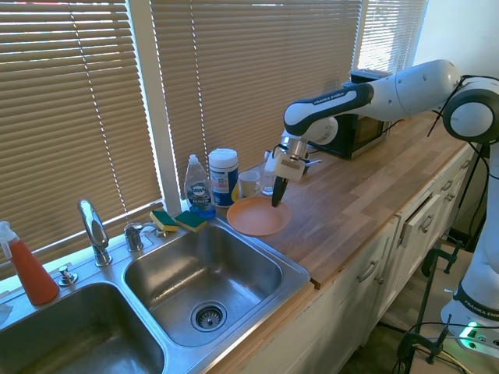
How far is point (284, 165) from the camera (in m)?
0.987
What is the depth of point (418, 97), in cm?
70.3
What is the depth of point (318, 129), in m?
0.890
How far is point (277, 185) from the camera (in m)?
1.024
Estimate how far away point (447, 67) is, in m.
0.670
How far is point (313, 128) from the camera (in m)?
0.872
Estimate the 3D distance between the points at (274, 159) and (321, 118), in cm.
19.3
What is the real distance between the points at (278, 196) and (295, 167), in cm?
11.6
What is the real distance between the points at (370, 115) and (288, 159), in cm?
29.3
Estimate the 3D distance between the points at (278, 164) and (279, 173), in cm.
3.1
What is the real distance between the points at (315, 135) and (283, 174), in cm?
16.6
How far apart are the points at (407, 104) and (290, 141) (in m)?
0.355
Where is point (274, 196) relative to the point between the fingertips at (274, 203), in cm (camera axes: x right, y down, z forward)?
-0.1, -2.4, -1.1
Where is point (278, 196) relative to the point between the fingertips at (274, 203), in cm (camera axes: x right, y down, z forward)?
1.2, -2.4, -1.5
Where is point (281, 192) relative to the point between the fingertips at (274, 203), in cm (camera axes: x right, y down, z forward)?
2.3, -3.6, -0.6
